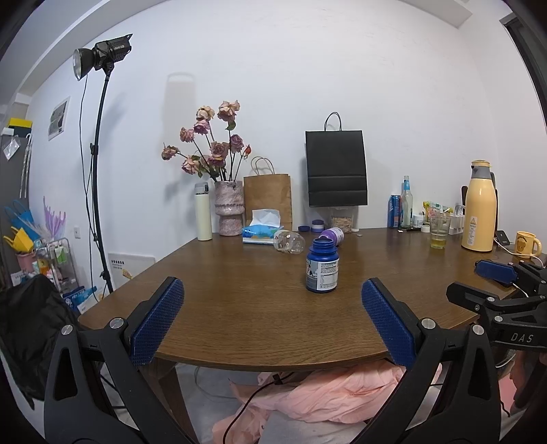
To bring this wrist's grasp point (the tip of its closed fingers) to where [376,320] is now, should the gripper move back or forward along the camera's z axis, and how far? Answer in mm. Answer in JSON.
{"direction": "back", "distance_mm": 44}

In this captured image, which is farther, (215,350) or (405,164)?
(405,164)

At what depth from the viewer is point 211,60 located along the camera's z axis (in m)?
0.880

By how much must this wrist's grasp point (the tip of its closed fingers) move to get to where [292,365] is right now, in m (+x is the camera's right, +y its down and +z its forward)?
(0.024, 0.138, 0.070)

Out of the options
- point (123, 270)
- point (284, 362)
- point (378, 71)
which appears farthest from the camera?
point (123, 270)

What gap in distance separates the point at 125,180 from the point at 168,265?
2.601 ft

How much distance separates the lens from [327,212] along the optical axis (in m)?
0.975

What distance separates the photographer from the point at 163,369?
11.66 inches

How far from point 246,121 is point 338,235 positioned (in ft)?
2.202

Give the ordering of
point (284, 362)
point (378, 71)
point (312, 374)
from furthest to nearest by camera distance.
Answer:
point (378, 71), point (312, 374), point (284, 362)

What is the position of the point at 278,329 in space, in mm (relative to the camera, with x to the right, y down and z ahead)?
(9, 162, 275)

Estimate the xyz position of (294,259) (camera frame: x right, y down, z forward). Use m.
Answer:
(0.065, 0.119, 0.585)

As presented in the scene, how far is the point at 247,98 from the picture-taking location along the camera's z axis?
90.8cm

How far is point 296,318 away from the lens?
30.0cm

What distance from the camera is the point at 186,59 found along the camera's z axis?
879 millimetres

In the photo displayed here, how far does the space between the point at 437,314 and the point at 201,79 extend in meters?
1.285

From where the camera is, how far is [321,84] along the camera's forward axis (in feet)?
2.884

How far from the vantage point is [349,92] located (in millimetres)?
877

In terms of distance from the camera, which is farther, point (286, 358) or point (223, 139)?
point (223, 139)

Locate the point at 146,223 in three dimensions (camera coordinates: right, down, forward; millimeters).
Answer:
(-690, 31, 1020)

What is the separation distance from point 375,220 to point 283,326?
0.866 meters

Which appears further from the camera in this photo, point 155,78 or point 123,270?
point 123,270

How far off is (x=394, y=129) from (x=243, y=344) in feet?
3.706

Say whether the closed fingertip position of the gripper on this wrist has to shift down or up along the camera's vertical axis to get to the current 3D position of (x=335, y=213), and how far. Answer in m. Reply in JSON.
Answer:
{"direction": "up", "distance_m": 0.053}

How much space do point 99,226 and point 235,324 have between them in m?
0.812

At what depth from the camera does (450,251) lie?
1.670 ft

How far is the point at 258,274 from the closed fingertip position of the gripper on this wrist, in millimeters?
368
